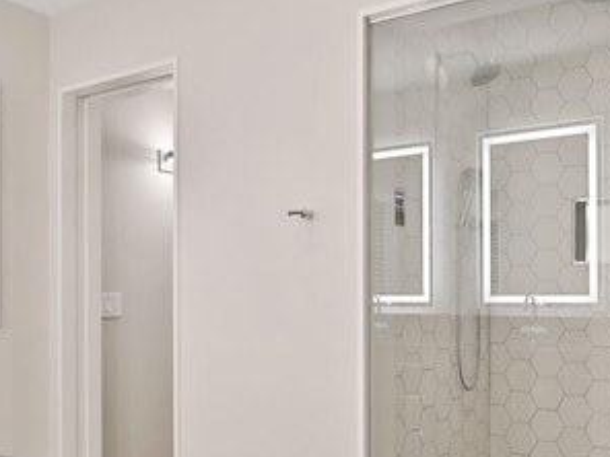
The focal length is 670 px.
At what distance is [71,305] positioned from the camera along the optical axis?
11.4ft

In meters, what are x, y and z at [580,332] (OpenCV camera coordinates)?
(0.86, 0.32, 1.98)

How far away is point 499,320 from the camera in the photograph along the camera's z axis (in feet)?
7.00

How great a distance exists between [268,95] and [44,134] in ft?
4.73

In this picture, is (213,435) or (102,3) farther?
(102,3)

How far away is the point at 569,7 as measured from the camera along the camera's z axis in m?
1.99

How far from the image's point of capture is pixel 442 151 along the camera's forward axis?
2.27 meters

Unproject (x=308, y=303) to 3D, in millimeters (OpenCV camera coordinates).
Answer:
(19, 276, 2441)

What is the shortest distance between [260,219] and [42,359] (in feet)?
4.98

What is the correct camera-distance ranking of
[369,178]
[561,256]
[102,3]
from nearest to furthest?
1. [561,256]
2. [369,178]
3. [102,3]

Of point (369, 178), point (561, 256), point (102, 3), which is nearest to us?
point (561, 256)

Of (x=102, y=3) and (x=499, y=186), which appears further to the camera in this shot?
(x=102, y=3)

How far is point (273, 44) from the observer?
2.65 m

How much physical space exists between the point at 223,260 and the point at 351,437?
2.92 ft

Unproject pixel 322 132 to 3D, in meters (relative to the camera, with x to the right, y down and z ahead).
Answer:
(0.08, -0.33, 2.46)

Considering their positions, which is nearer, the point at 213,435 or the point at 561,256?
the point at 561,256

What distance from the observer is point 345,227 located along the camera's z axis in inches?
92.7

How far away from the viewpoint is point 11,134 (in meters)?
3.45

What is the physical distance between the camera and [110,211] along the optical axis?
12.6ft

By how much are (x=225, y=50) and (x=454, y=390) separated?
1.59 metres

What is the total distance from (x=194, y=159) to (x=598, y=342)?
175cm

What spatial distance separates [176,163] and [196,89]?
0.31m

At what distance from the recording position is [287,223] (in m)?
2.54
